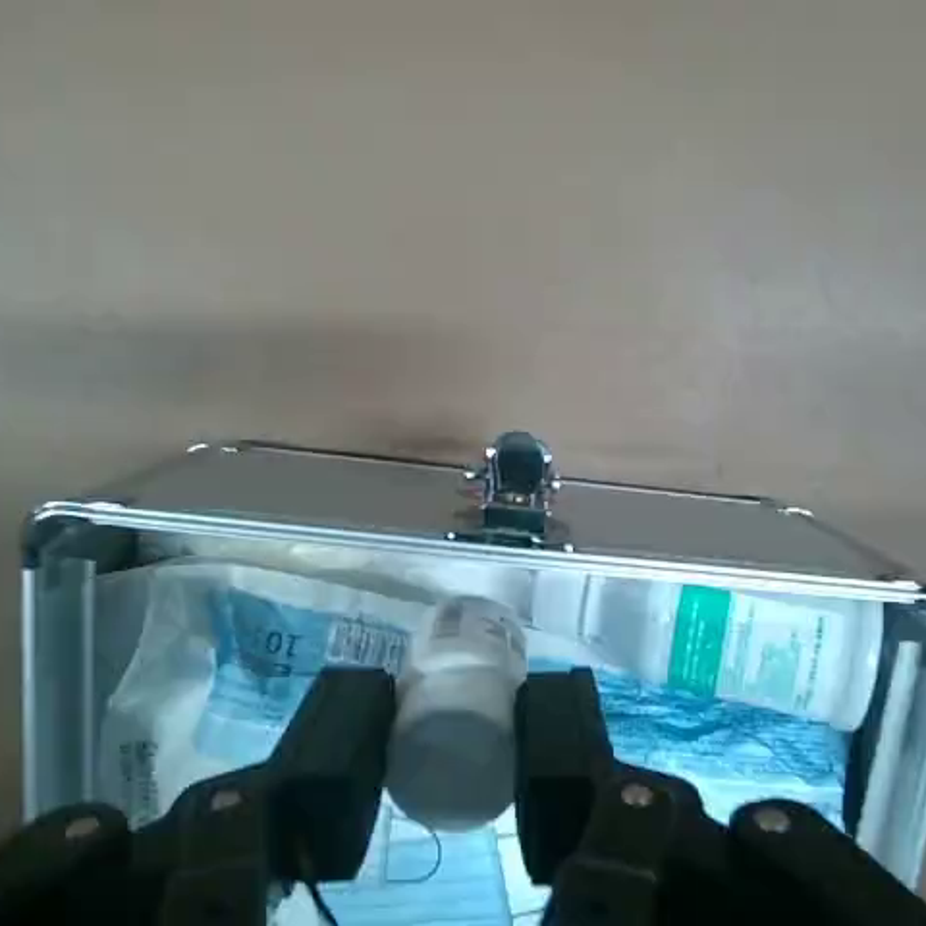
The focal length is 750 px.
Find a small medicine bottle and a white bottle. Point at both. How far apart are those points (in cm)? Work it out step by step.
Small medicine bottle: pixel (458, 676), depth ~ 13.4 cm
White bottle: pixel (749, 649), depth ~ 21.3 cm
Difference in the image plane ~ 8.0 cm
Depth difference = 21.3 - 13.4 = 7.9 cm
Straight-line distance = sqrt(difference in the image plane**2 + depth difference**2) = sqrt(8.0**2 + 7.9**2) = 11.2 cm
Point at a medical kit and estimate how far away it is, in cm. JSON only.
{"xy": [458, 533], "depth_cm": 19.8}
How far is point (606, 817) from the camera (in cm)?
9.5
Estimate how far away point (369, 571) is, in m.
0.232
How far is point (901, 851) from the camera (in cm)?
21.0
